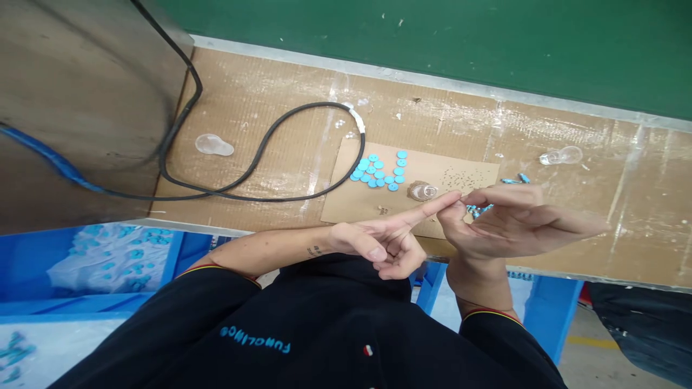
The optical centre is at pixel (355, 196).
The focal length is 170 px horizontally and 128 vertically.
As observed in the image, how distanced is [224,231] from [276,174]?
0.163m

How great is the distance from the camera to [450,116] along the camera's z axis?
0.981ft

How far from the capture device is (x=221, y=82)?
0.278m

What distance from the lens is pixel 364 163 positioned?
28.7 centimetres

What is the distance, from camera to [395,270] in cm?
14.7

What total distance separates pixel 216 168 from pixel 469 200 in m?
0.370

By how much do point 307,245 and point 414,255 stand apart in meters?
0.135

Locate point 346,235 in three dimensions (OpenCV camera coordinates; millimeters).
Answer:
(-8, 46, 149)

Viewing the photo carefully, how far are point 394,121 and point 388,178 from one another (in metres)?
0.133

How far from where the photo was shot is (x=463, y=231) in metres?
0.157

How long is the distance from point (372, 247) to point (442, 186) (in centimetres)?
22.6

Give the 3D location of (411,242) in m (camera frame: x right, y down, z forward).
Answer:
(0.053, 0.059, 0.160)

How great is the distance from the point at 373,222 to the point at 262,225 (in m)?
0.218

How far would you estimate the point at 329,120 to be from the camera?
291mm

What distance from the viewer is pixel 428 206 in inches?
6.20

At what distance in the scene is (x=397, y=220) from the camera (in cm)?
16.6

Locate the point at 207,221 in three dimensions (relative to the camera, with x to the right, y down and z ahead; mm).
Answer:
(-254, 58, 291)

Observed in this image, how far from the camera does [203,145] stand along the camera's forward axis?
0.257m
